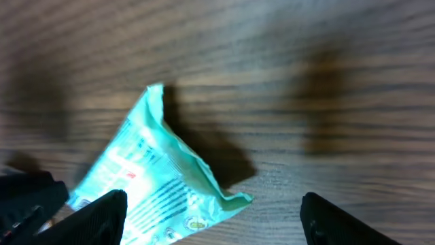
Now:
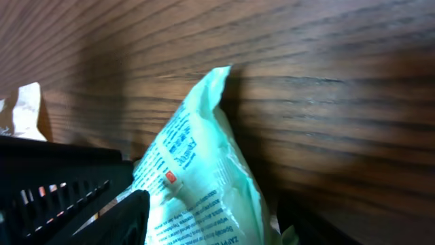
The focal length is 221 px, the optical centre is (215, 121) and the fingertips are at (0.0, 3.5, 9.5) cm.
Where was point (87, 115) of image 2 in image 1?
[26, 132]
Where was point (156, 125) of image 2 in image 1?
[103, 132]
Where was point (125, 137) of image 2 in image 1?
[72, 146]
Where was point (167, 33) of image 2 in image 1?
[101, 54]
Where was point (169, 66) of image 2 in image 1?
[107, 82]
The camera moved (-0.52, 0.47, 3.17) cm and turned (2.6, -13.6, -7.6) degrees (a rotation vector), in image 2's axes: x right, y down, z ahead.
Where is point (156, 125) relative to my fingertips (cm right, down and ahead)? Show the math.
Same point in image 1: (103, 132)
Lens distortion: small
With the camera's turn undone = (103, 132) rotated by (-2.6, 13.6, 7.6) degrees = (162, 130)
Shift in x = 162 - 156 = 6 px, too small to triangulate
Estimated depth: about 13.1 cm
Right of the camera = (x - centre x) * depth / focal length = (156 - 215) * 13.1 / 221 = -3.5 cm
Down from the camera = (y - centre y) * depth / focal length = (125 - 121) * 13.1 / 221 = 0.2 cm
Offset = (right, down, depth) - fingertips = (-3.5, 0.2, 13.1) - (0.0, 3.5, 9.5) = (-3.5, -3.3, 3.6) cm
Between the fingers? no
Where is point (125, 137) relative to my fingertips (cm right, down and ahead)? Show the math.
Same point in image 1: (72, 146)
Lens distortion: small, but the parallax is too slight for a reliable depth
Estimated depth: about 15.1 cm
Right of the camera = (x - centre x) * depth / focal length = (125 - 215) * 15.1 / 221 = -6.1 cm
Down from the camera = (y - centre y) * depth / focal length = (137 - 121) * 15.1 / 221 = 1.1 cm
Offset = (right, down, depth) - fingertips = (-6.1, 1.1, 15.1) - (0.0, 3.5, 9.5) = (-6.1, -2.4, 5.6) cm
Between the fingers? no
